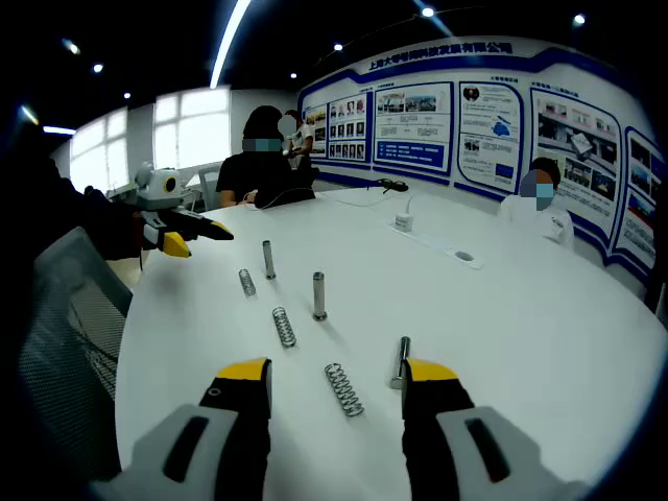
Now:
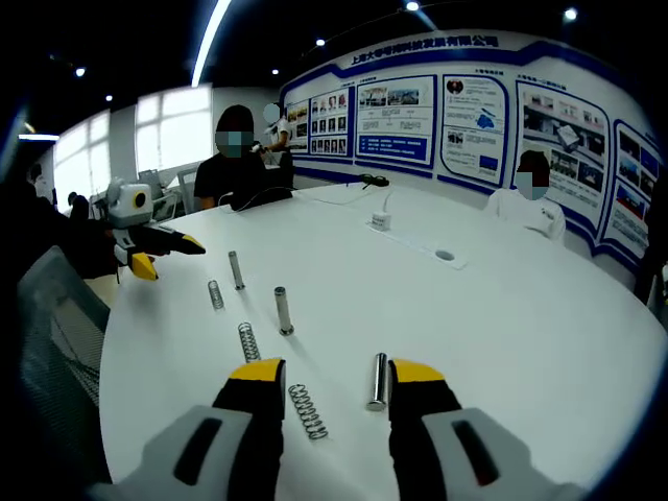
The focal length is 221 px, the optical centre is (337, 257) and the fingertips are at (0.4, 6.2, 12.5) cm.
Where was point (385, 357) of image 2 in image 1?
[409, 341]
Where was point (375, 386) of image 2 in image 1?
[398, 365]
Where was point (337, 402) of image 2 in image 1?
[368, 380]
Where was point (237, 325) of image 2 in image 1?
[271, 310]
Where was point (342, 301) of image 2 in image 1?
[371, 291]
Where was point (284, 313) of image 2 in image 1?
[319, 299]
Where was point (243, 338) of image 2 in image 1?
[277, 322]
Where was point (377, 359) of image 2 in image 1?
[401, 342]
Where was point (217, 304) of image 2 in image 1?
[249, 291]
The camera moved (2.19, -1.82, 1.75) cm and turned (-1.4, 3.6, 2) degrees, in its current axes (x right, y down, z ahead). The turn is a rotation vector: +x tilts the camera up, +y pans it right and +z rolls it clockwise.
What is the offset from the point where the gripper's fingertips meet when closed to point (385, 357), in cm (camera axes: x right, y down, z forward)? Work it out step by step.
Same point in image 1: (409, 341)
Lens distortion: small
With the camera's turn undone = (409, 341) rotated by (1.4, -3.6, -2) degrees = (396, 331)
Disparity in y = 331 - 357 = -26 px
Pixels from centre = 331 - 257 = 74 px
Depth = (focal length * move down - pixels from centre * move ahead) / disparity = (221 * (-1.82) - 74 * 1.75) / (-26) = (-402.22 - 129.5) / (-26) = -531.72 / (-26) = 20.5 cm
Right of the camera: about 4.8 cm
Down from the camera: about 10.1 cm
From the fingertips = (right, down, depth) - fingertips = (4.8, 10.1, 20.5) - (0.4, 6.2, 12.5) = (4.4, 3.9, 8.0) cm
Would the fingertips close on that exact spot? no
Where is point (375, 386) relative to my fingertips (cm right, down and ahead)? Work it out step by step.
Same point in image 1: (398, 365)
Lens distortion: too large to triangulate
Estimated depth: about 16.5 cm
Right of the camera: about 3.2 cm
Down from the camera: about 11.1 cm
From the fingertips = (right, down, depth) - fingertips = (3.2, 11.1, 16.5) - (0.4, 6.2, 12.5) = (2.8, 4.9, 4.0) cm
Would the fingertips close on that exact spot? no
